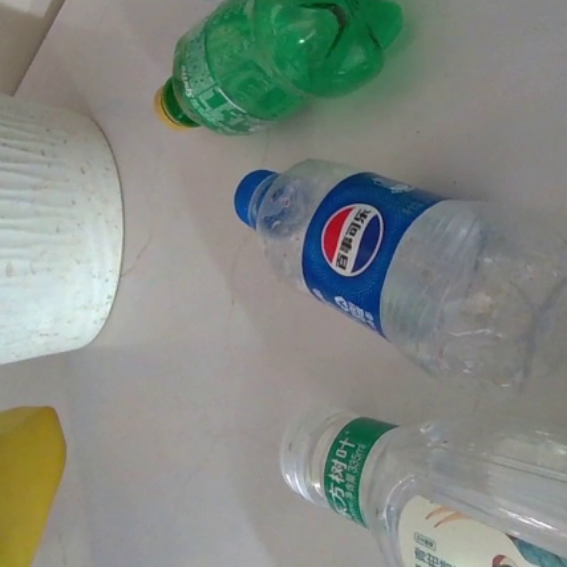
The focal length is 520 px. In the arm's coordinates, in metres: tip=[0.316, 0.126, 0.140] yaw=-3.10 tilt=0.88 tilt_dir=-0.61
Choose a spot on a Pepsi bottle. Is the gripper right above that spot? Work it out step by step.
Pepsi bottle: pixel (403, 268)
Where the gripper would land: (515, 366)
Offset right in the image ≈ -0.031 m
Offset up in the image ≈ 0.029 m
Image right, in the arm's axes = (cos(yaw), sin(yaw)) = (cos(-3.10), sin(-3.10)) = (-0.999, -0.042)
Image up, in the arm's axes = (-sin(yaw), cos(yaw)) = (0.042, -0.999)
Move = offset right × image right + offset up × image up = -0.031 × (-0.999, -0.042) + 0.029 × (0.042, -0.999) = (0.032, -0.028) m
New position = tip + move = (0.316, 0.126) + (0.032, -0.028) = (0.348, 0.098) m
Distance to move = √(0.032² + (-0.028)²) = 0.043 m
Lined up (within 0.02 m)? 0.043 ≥ 0.02, so no
